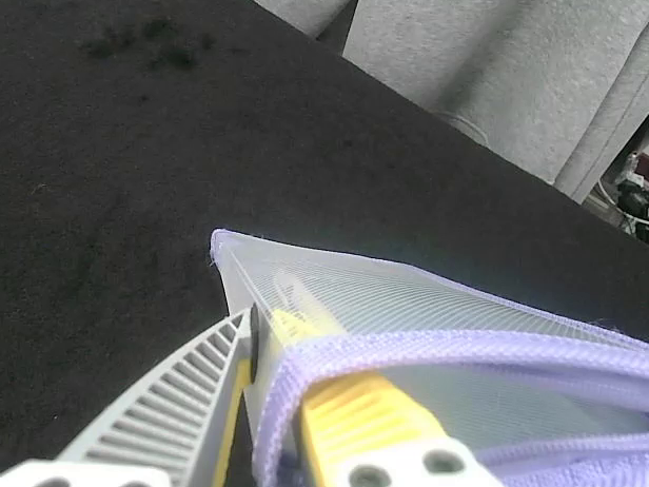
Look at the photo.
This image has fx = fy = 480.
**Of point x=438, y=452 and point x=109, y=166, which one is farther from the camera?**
Point x=109, y=166.

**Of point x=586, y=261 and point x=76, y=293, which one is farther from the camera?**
Point x=586, y=261.

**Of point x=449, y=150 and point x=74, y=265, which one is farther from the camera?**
Point x=449, y=150.

